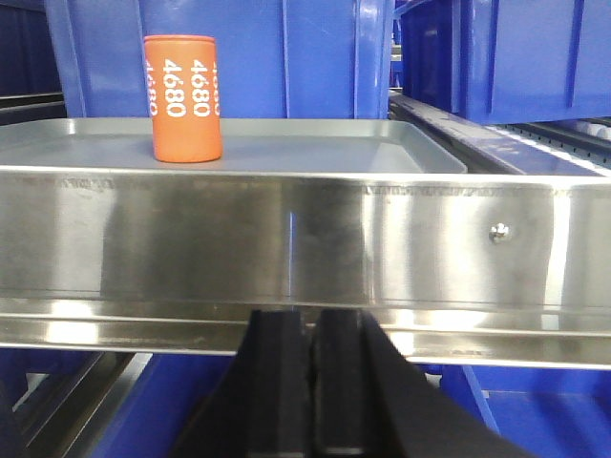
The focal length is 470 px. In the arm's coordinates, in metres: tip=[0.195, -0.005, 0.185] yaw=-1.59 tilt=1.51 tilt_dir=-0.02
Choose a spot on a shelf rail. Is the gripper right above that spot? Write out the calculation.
Shelf rail: at (305, 235)
Going straight down, the gripper lands at: (306, 330)
Gap right in the picture: about 0.000 m
Gap up in the picture: about 0.087 m
Picture right, in the arm's axes = (cos(yaw), sin(yaw)) = (cos(-1.59), sin(-1.59)) = (-0.019, -1.000)
Picture up, in the arm's axes = (-sin(yaw), cos(yaw)) = (1.000, -0.019)
Move = gap right * picture right + gap up * picture up = 0.000 * (-0.019, -1.000) + 0.087 * (1.000, -0.019) = (0.087, -0.002) m
New position = tip + move = (0.195, -0.005) + (0.087, -0.002) = (0.282, -0.007) m
Length of the move = sqrt(0.087^2 + (-0.002)^2) = 0.087 m
Lined up (within 0.02 m)? 0.087 >= 0.02, so no
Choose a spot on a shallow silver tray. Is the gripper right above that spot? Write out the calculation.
Shallow silver tray: at (315, 142)
Going straight down, the gripper lands at: (306, 330)
Gap right in the picture: about 0.010 m
Gap up in the picture: about 0.307 m
Picture right, in the arm's axes = (cos(yaw), sin(yaw)) = (cos(-1.59), sin(-1.59)) = (-0.019, -1.000)
Picture up, in the arm's axes = (-sin(yaw), cos(yaw)) = (1.000, -0.019)
Move = gap right * picture right + gap up * picture up = 0.010 * (-0.019, -1.000) + 0.307 * (1.000, -0.019) = (0.307, -0.016) m
New position = tip + move = (0.195, -0.005) + (0.307, -0.016) = (0.502, -0.021) m
Length of the move = sqrt(0.307^2 + (-0.016)^2) = 0.307 m
Lined up (within 0.02 m)? 0.307 >= 0.02, so no
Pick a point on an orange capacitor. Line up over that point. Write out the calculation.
Orange capacitor: at (182, 98)
Going straight down, the gripper lands at: (306, 330)
Gap right in the picture: about -0.077 m
Gap up in the picture: about 0.212 m
Picture right, in the arm's axes = (cos(yaw), sin(yaw)) = (cos(-1.59), sin(-1.59)) = (-0.019, -1.000)
Picture up, in the arm's axes = (-sin(yaw), cos(yaw)) = (1.000, -0.019)
Move = gap right * picture right + gap up * picture up = -0.077 * (-0.019, -1.000) + 0.212 * (1.000, -0.019) = (0.213, 0.073) m
New position = tip + move = (0.195, -0.005) + (0.213, 0.073) = (0.408, 0.068) m
Length of the move = sqrt(0.213^2 + 0.073^2) = 0.225 m
Lined up already (within 0.02 m)? 0.225 >= 0.02, so no
